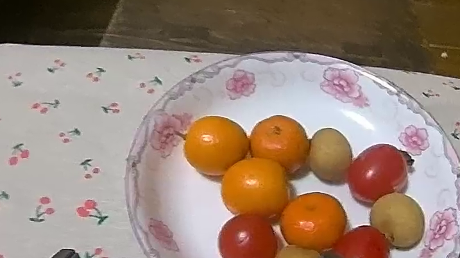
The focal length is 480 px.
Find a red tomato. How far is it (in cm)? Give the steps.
Position in the image: (248, 243)
Opposite edges: (218, 242), (278, 242)
Apparent size = 278 - 218 = 60 px
Physical size ≈ 2.9 cm
Distance from the camera = focal length · physical size / apparent size = 480 · 2.9 / 60 = 23.2 cm
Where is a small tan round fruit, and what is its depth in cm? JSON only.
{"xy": [398, 214], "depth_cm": 23.1}
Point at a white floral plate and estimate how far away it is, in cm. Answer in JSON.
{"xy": [177, 211], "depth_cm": 25.4}
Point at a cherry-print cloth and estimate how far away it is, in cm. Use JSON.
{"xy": [6, 168], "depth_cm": 28.7}
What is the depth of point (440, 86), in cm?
31.7
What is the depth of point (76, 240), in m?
0.258
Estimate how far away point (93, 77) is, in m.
0.334
